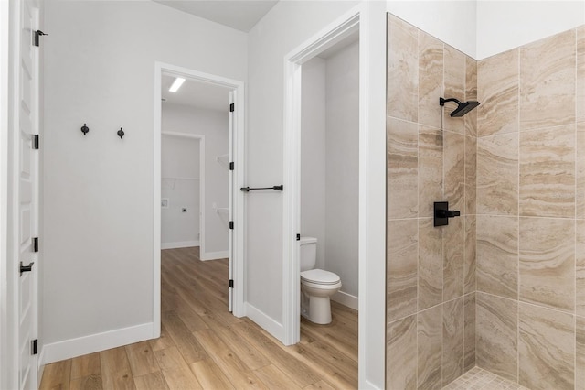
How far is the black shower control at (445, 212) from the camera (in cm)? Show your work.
Opposite edges: (433, 214), (460, 214)
True size ≈ 15.9 cm
Size in the image = 460 - 433 = 27 px
Focal length ≈ 310 px
Depth = focal length × true size / size in the image = 310 × 15.9 / 27 = 182.6 cm
